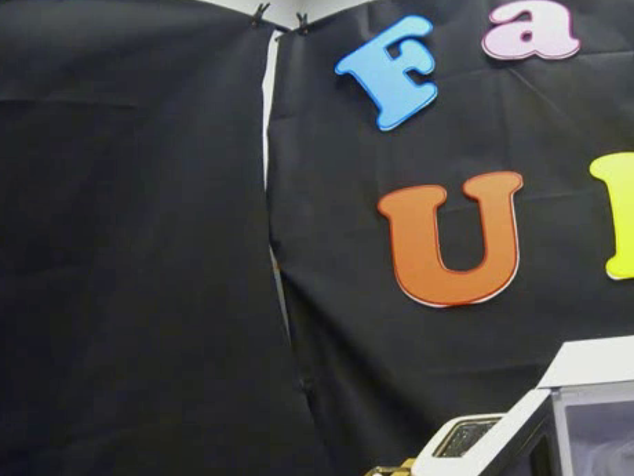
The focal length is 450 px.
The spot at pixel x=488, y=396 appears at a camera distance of 29.5 inches.
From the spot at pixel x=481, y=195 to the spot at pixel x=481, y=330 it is 12.1 inches.
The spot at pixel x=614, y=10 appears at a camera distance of 29.5 inches.
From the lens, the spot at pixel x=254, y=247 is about 39.0 inches away.
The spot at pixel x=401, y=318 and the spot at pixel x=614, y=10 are 37.1 inches apart.
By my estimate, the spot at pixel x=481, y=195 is 32.9 inches from the camera.
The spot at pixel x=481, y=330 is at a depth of 30.8 inches.
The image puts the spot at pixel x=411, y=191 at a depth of 36.0 inches.
